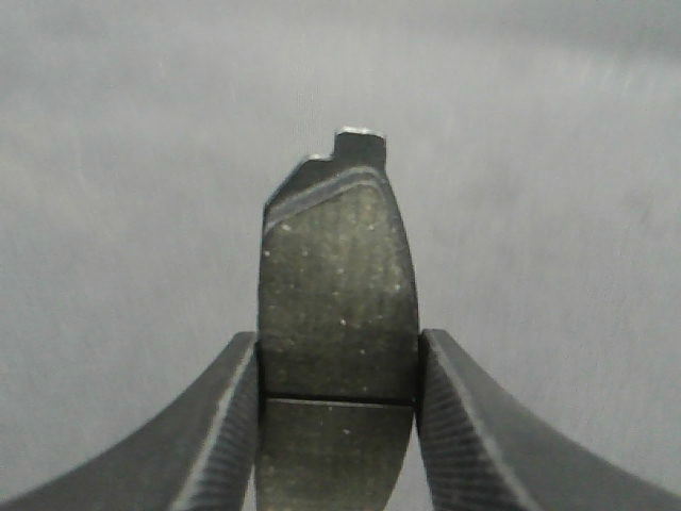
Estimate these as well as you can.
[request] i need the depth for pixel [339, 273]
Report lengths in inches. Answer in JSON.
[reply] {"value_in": 4.3}
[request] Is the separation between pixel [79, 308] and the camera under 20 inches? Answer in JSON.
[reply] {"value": true}
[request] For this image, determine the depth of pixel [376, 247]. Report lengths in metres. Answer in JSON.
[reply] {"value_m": 0.108}
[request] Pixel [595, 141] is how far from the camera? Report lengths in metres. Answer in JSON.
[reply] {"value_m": 0.449}
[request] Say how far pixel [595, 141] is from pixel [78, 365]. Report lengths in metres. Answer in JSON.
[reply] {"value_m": 0.426}
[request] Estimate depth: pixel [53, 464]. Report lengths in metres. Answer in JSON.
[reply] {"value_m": 0.282}
